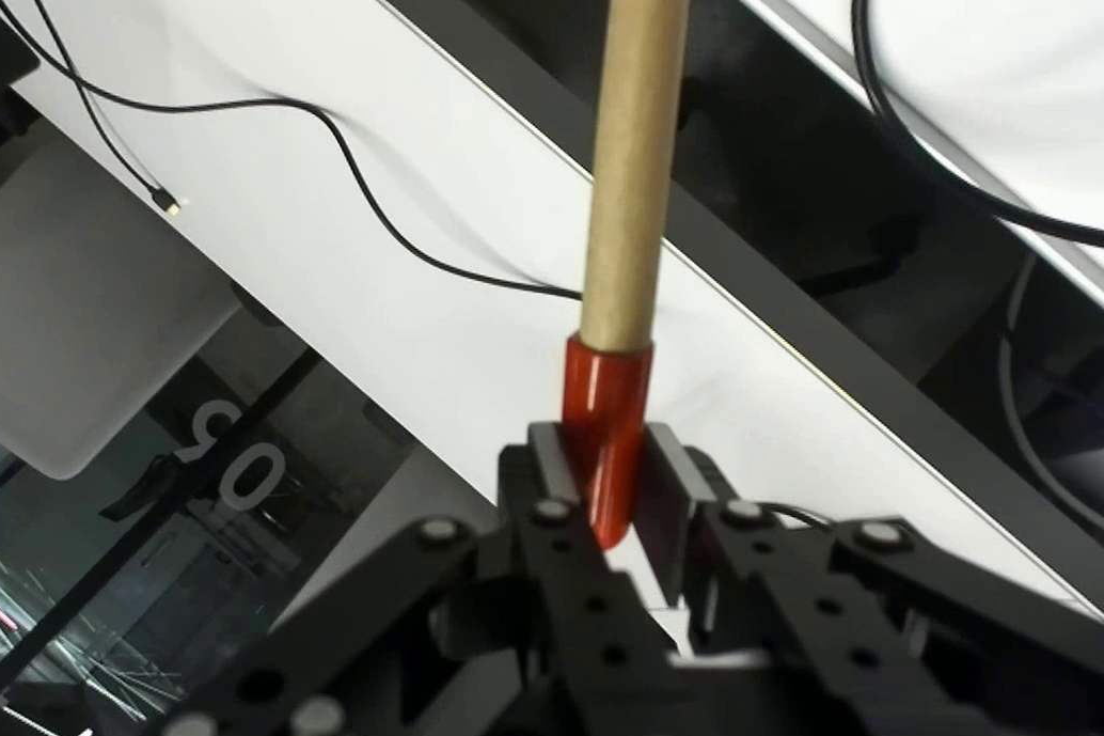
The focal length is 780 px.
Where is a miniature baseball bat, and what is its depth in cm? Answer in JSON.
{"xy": [621, 257], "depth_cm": 15.3}
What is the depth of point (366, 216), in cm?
74.4
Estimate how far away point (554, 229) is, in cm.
56.9
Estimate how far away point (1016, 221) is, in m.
0.313
